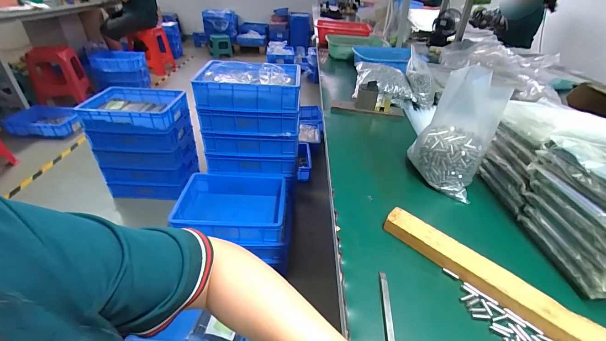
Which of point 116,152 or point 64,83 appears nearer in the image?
point 116,152

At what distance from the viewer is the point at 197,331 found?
0.985 m

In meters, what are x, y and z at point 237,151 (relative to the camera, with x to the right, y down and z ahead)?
(-0.281, -0.083, 1.247)

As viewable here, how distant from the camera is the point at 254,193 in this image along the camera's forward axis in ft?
4.320

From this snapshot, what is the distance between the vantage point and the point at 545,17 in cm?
167.3

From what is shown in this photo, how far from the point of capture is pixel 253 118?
1.144 meters

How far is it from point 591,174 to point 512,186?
150 millimetres

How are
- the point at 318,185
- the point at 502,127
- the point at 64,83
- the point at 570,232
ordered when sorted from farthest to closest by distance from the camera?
1. the point at 64,83
2. the point at 318,185
3. the point at 502,127
4. the point at 570,232

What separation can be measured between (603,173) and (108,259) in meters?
0.533

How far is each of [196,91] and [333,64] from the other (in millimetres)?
637

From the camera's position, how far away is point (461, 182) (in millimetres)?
534

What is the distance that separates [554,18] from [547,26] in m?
0.068

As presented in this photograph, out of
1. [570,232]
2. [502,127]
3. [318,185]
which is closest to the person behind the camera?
[570,232]

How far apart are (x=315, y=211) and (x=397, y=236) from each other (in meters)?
1.109

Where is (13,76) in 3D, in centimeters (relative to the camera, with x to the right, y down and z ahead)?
(-203.6, -66.4, 208.0)

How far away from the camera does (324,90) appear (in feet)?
3.314

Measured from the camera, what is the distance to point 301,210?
1.565 metres

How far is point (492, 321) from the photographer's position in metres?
0.344

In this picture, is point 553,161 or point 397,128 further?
point 397,128

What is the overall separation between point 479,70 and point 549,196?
0.768 ft

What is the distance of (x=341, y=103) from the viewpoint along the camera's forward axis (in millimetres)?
861

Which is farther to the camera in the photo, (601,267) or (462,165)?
(462,165)

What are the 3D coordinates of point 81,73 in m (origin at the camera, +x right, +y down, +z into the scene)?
(-1.710, -0.755, 2.275)
